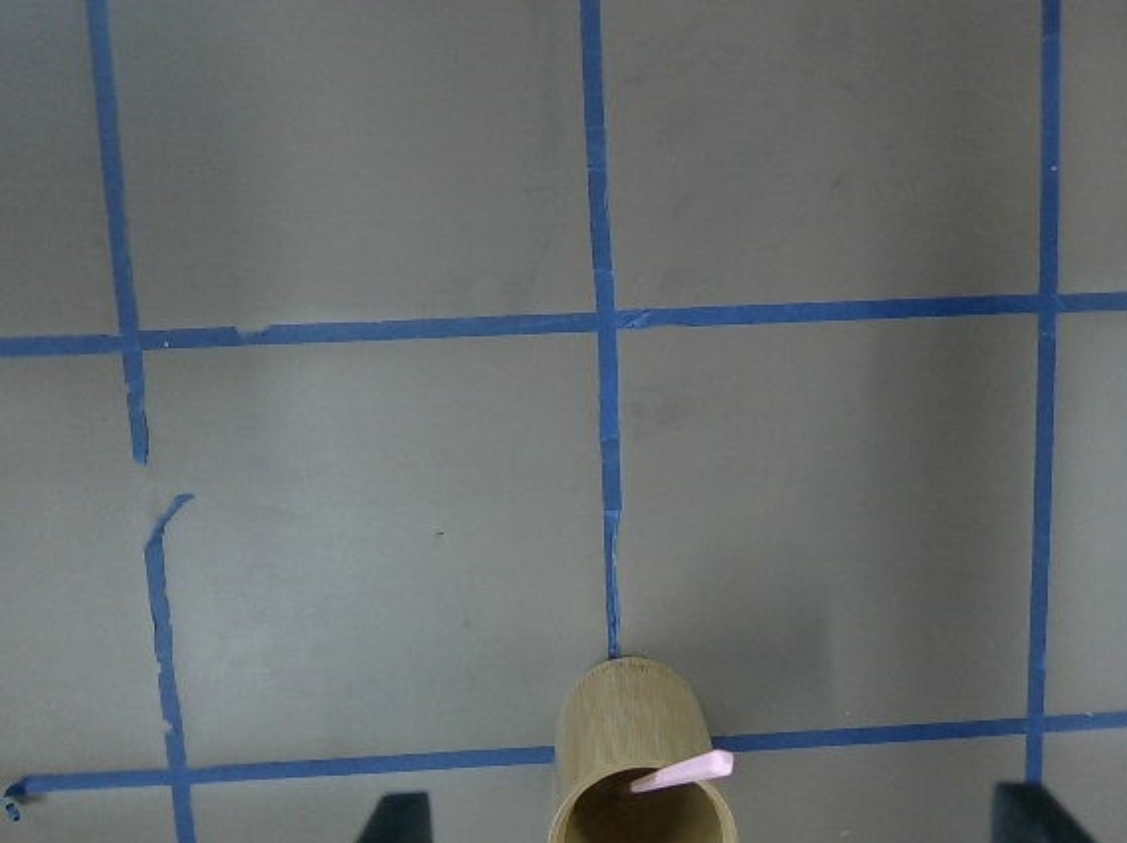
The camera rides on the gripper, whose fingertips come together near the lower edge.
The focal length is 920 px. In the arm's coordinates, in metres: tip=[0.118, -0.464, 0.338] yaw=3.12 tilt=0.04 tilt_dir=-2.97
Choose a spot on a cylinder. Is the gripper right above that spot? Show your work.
Cylinder: at (642, 828)
Where the gripper would land: (637, 529)
Offset right in the image ≈ -0.002 m
Offset up in the image ≈ -0.144 m
Image right, in the arm's axes = (cos(yaw), sin(yaw)) = (cos(3.12), sin(3.12)) = (-1.000, 0.022)
Image up, in the arm's axes = (-sin(yaw), cos(yaw)) = (-0.022, -1.000)
Move = offset right × image right + offset up × image up = -0.002 × (-1.000, 0.022) + (-0.144) × (-0.022, -1.000) = (0.005, 0.144) m
Goal = tip + move = (0.118, -0.464) + (0.005, 0.144) = (0.123, -0.320) m
Length of the move = √(0.005² + 0.144²) = 0.144 m
Lined up (within 0.02 m)? 0.144 ≥ 0.02, so no
